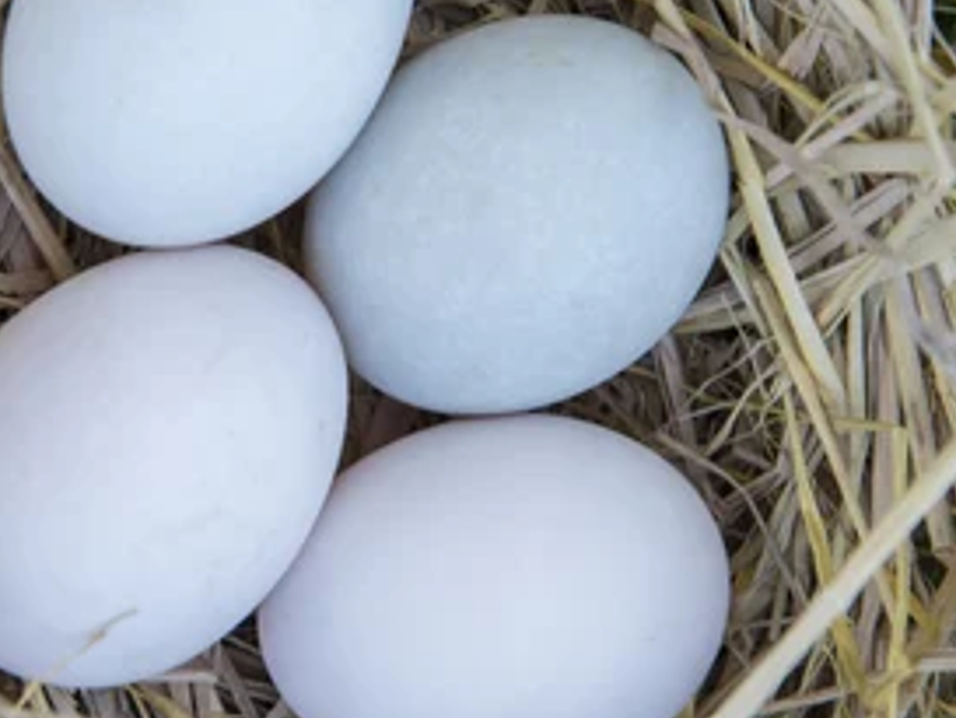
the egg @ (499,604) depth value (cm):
41
